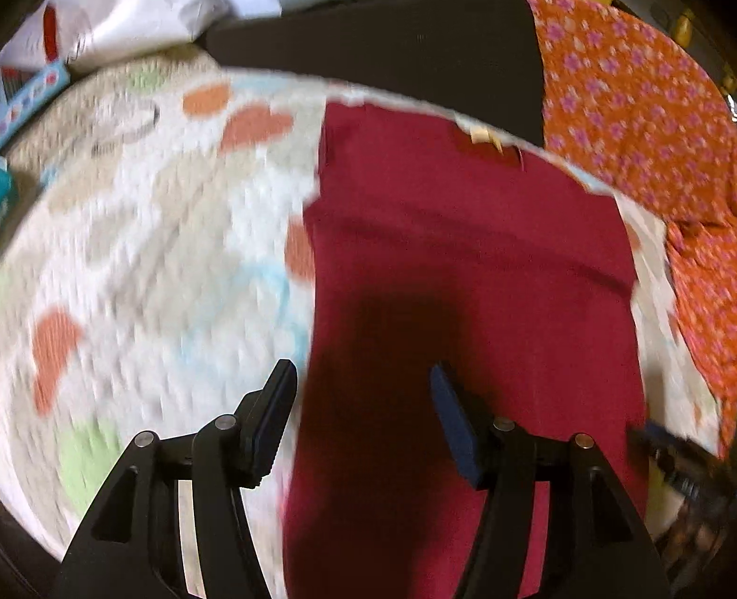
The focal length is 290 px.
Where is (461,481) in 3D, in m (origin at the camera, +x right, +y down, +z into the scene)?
(0.059, 0.114, 0.151)

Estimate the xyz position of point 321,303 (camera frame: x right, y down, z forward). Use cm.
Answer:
(-3.1, 0.3, 19.3)

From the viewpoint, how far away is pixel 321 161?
232 mm

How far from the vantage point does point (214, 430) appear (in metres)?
0.069

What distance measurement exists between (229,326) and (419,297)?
132mm

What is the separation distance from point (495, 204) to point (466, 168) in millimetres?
54

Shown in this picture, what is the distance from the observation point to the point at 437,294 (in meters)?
0.204

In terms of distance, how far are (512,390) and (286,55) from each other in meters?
0.555

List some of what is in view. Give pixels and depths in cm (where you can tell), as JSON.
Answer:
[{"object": "blue box", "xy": [22, 107]}, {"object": "dark panel", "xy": [390, 51], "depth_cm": 32.7}, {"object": "orange floral cloth", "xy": [650, 131]}, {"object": "dark red garment", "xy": [461, 283], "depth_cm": 21.0}]

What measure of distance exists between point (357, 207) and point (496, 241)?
124 millimetres

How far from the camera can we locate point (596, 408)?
181 mm

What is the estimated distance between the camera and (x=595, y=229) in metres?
0.276

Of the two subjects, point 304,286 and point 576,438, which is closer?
point 576,438

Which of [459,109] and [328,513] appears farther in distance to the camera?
[459,109]

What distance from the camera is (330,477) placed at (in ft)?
0.471

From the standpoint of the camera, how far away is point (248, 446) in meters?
0.068

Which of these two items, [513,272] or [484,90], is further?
[484,90]

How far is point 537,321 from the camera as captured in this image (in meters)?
0.206
